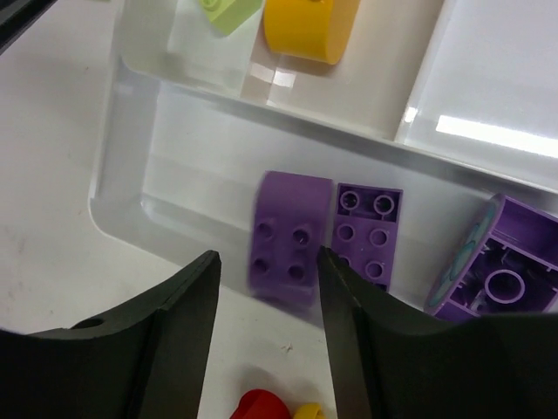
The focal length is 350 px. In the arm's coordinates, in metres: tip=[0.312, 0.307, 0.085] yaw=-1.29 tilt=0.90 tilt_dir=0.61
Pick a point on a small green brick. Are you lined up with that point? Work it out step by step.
Small green brick: at (227, 15)
Where the gripper would land if it went straight down: (269, 256)
Gap right in the picture ≈ -0.037 m
Gap up in the picture ≈ 0.125 m
Picture right, in the arm's axes = (cos(yaw), sin(yaw)) = (cos(-1.29), sin(-1.29)) = (0.277, -0.961)
Picture up, in the arm's axes = (-sin(yaw), cos(yaw)) = (0.961, 0.277)
Move = gap right * picture right + gap up * picture up = -0.037 * (0.277, -0.961) + 0.125 * (0.961, 0.277) = (0.110, 0.070) m
Goal = tip + move = (0.312, 0.307) + (0.110, 0.070) = (0.422, 0.377) m
Length of the move = sqrt(0.110^2 + 0.070^2) = 0.130 m
Lined up (within 0.02 m)? 0.130 >= 0.02, so no
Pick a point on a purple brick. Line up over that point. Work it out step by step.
Purple brick: at (367, 211)
Where the gripper would land if it went straight down: (269, 256)
Gap right in the picture ≈ 0.036 m
Gap up in the picture ≈ 0.018 m
Picture right, in the arm's axes = (cos(yaw), sin(yaw)) = (cos(-1.29), sin(-1.29)) = (0.277, -0.961)
Picture up, in the arm's axes = (-sin(yaw), cos(yaw)) = (0.961, 0.277)
Move = gap right * picture right + gap up * picture up = 0.036 * (0.277, -0.961) + 0.018 * (0.961, 0.277) = (0.027, -0.030) m
Goal = tip + move = (0.312, 0.307) + (0.027, -0.030) = (0.339, 0.277) m
Length of the move = sqrt(0.027^2 + (-0.030)^2) = 0.040 m
Lined up already (within 0.02 m)? 0.040 >= 0.02, so no
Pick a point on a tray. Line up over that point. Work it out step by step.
Tray: at (190, 143)
Where the gripper would land if it went straight down: (269, 256)
Gap right in the picture ≈ -0.078 m
Gap up in the picture ≈ 0.060 m
Picture right, in the arm's axes = (cos(yaw), sin(yaw)) = (cos(-1.29), sin(-1.29)) = (0.277, -0.961)
Picture up, in the arm's axes = (-sin(yaw), cos(yaw)) = (0.961, 0.277)
Move = gap right * picture right + gap up * picture up = -0.078 * (0.277, -0.961) + 0.060 * (0.961, 0.277) = (0.036, 0.092) m
Goal = tip + move = (0.312, 0.307) + (0.036, 0.092) = (0.348, 0.399) m
Length of the move = sqrt(0.036^2 + 0.092^2) = 0.099 m
Lined up already (within 0.02 m)? 0.099 >= 0.02, so no
